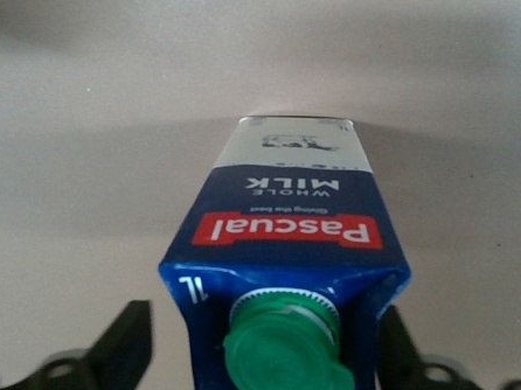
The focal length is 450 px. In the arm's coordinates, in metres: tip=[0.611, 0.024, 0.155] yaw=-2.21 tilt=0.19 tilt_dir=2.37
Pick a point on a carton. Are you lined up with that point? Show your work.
Carton: at (287, 217)
Going straight down, the gripper lands at: (262, 334)
Offset right in the picture ≈ 0.010 m
Offset up in the picture ≈ 0.046 m
Picture right, in the arm's axes = (cos(yaw), sin(yaw)) = (cos(-2.21), sin(-2.21)) = (-0.597, -0.803)
Picture up, in the arm's axes = (-sin(yaw), cos(yaw)) = (0.803, -0.597)
Move = offset right · picture right + offset up · picture up = 0.010 · (-0.597, -0.803) + 0.046 · (0.803, -0.597) = (0.031, -0.035) m
Target = tip + move = (0.611, 0.024) + (0.031, -0.035) = (0.642, -0.011) m
Length of the move = √(0.031² + (-0.035)²) = 0.047 m
Lined up (within 0.02 m)? 0.047 ≥ 0.02, so no
